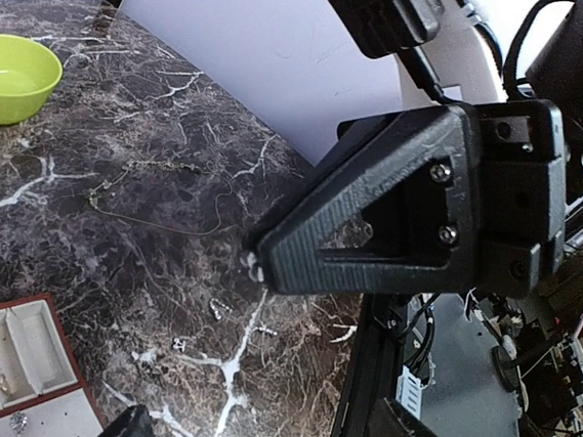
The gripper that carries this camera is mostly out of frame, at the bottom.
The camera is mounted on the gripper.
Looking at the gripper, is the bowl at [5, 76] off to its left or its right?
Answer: I'm going with left.
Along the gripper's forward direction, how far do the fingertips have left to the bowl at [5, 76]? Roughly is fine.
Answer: Approximately 25 cm.
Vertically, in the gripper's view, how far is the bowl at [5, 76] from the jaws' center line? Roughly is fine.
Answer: Nudge it 13 cm up.
